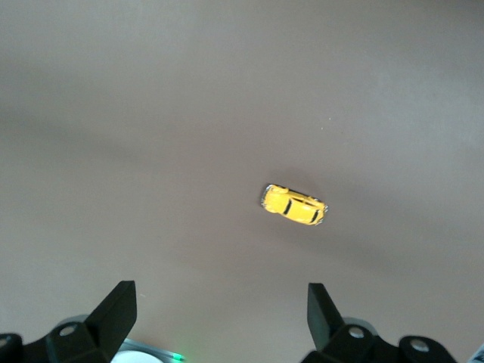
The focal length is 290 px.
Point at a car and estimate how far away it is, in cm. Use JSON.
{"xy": [301, 208], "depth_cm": 48.6}
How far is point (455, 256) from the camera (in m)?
0.55
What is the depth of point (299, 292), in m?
0.58
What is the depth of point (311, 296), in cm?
14.0
